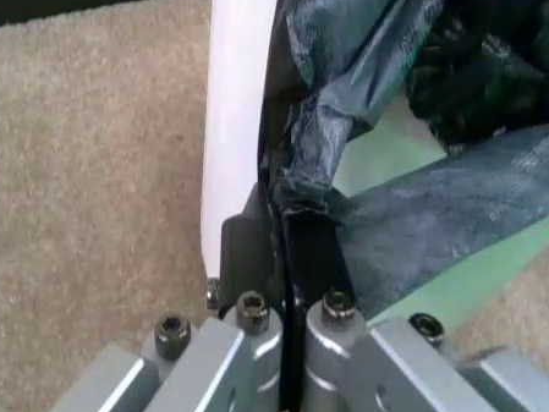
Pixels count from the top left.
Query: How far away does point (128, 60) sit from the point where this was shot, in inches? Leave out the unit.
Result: 17
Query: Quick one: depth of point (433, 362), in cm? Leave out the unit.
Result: 7
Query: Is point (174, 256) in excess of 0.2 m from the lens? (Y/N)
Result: Y
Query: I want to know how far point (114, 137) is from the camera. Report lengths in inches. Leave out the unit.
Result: 14
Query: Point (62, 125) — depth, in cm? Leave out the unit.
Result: 36
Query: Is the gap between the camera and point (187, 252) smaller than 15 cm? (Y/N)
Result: N
